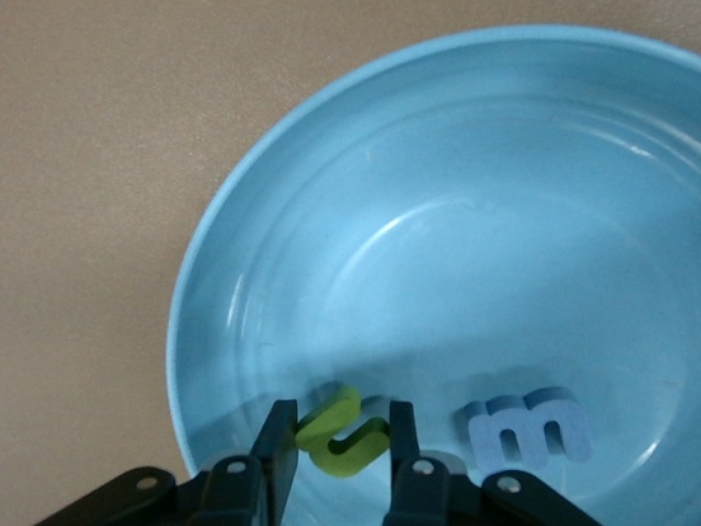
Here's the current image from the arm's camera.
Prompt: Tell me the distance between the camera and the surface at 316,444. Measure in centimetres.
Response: 15 cm

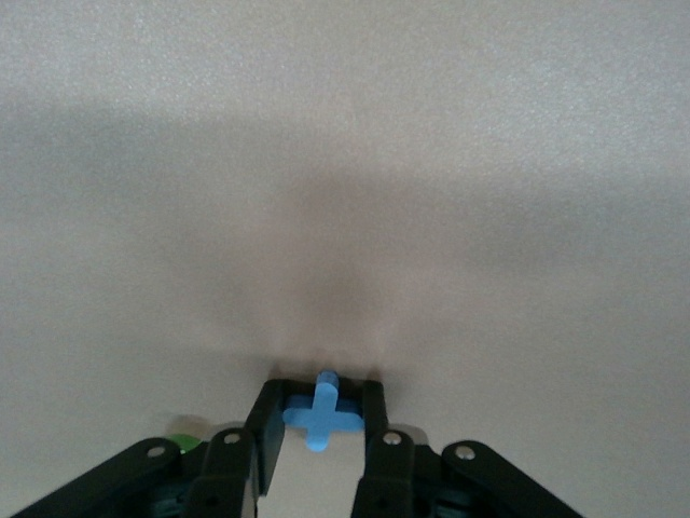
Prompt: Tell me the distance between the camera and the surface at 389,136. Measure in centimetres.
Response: 13 cm

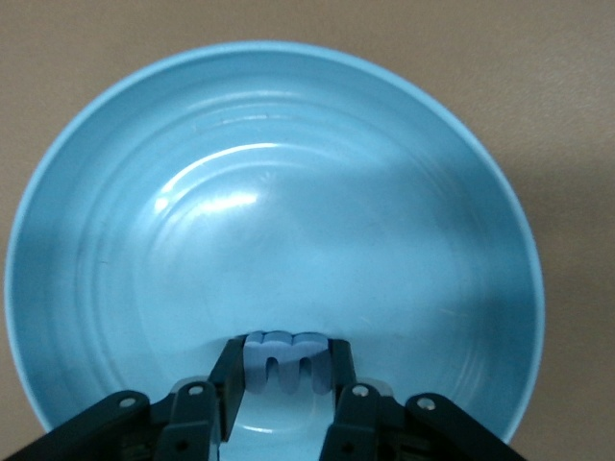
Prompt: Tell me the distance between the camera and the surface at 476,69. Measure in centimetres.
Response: 14 cm

